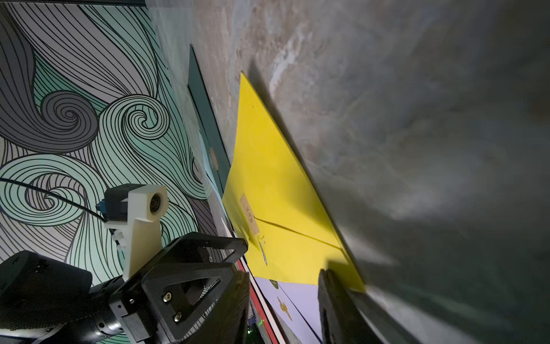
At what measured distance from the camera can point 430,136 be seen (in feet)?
0.14

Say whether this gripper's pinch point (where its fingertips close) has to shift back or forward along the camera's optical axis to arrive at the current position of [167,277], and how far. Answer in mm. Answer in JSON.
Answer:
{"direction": "forward", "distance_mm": 86}

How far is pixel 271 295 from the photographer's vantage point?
211 mm

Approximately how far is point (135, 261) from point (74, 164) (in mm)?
459

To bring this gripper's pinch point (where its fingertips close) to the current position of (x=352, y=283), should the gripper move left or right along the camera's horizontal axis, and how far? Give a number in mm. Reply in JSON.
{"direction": "right", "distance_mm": 29}

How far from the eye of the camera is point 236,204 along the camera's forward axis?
0.22 meters

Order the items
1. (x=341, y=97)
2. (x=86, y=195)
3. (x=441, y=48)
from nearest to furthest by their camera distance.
1. (x=441, y=48)
2. (x=341, y=97)
3. (x=86, y=195)

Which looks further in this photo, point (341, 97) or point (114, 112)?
point (114, 112)

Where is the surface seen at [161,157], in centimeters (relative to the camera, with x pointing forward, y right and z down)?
(56.9, -35.0, -3.5)

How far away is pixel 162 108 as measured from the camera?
544 millimetres

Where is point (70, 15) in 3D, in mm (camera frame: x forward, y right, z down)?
(419, -457, -313)

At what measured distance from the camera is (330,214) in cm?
7.8

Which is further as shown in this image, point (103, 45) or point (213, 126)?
point (103, 45)

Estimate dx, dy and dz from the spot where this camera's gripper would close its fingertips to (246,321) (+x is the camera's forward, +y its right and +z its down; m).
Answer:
(0.007, -0.018, 0.024)

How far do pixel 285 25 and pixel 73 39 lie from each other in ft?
2.06

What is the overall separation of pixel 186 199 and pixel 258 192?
1.880 feet

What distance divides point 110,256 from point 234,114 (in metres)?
0.66

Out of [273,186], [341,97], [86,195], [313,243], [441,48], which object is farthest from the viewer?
[86,195]

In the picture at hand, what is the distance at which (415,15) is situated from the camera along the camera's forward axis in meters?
0.04

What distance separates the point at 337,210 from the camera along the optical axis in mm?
72

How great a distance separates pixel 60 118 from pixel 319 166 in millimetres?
652

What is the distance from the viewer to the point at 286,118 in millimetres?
84

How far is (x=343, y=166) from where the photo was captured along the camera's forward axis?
2.49 inches

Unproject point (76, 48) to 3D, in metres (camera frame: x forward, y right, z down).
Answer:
(0.435, -0.460, -0.255)

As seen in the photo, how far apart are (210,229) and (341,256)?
0.69 metres

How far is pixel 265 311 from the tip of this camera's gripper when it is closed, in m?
0.23

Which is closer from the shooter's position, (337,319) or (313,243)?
(337,319)
